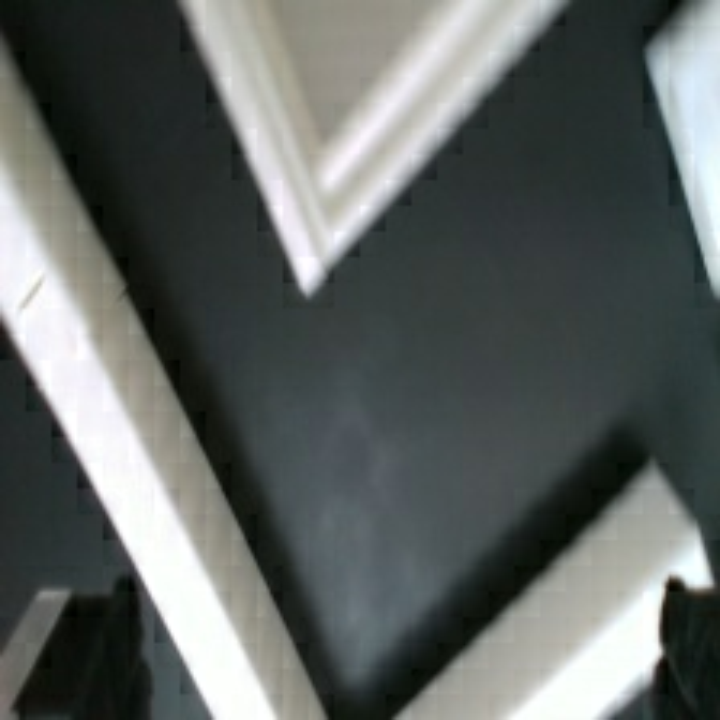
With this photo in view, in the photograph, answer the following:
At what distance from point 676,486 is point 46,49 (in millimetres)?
260

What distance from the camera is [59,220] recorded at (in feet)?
0.567

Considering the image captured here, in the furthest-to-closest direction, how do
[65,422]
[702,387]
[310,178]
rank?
[702,387] → [65,422] → [310,178]

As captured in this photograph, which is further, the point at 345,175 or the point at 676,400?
the point at 676,400

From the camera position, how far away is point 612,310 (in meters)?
0.198

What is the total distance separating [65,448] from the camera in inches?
8.07

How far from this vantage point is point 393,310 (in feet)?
0.645

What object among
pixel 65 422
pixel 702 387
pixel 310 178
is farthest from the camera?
pixel 702 387

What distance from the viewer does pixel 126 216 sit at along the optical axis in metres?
0.190

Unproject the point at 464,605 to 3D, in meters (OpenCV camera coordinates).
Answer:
(0.043, 0.061, 0.220)

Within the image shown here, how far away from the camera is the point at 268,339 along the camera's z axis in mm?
198

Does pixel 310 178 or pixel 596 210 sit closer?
pixel 310 178

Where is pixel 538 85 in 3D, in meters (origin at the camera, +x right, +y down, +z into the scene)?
(0.062, -0.054, 0.182)

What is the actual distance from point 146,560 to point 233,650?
3.6cm

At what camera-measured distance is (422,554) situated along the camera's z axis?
0.216 m

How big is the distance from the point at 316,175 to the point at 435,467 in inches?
3.96

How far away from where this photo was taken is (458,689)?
0.704 ft

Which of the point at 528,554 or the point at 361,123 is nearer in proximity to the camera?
the point at 361,123

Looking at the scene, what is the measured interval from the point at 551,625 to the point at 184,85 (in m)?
0.179

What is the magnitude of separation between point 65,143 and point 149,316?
0.045 m

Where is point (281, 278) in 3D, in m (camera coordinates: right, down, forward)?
(-0.032, -0.016, 0.194)

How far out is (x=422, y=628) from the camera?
22.2 centimetres

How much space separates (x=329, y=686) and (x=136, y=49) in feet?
0.540
